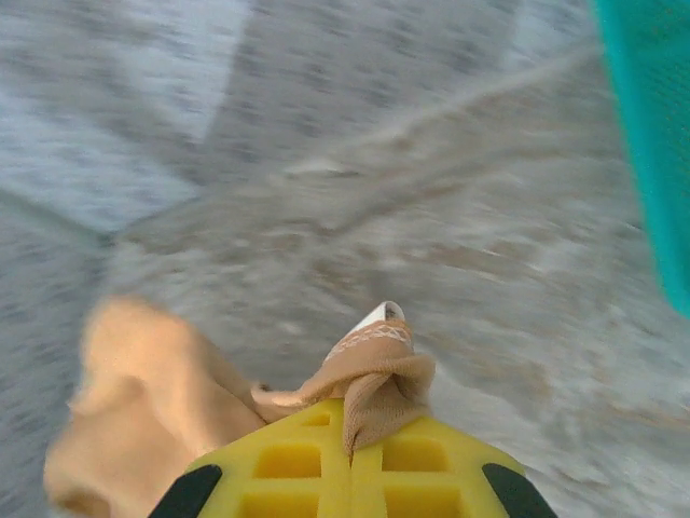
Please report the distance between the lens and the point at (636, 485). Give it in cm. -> 32.1 cm.
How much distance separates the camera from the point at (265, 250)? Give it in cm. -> 61.2 cm.
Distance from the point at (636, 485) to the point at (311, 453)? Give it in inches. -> 14.5 in.
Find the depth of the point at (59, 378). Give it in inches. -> 29.7 in.
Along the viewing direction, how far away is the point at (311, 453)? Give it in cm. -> 7.2 cm.
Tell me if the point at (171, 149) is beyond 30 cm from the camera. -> Yes.
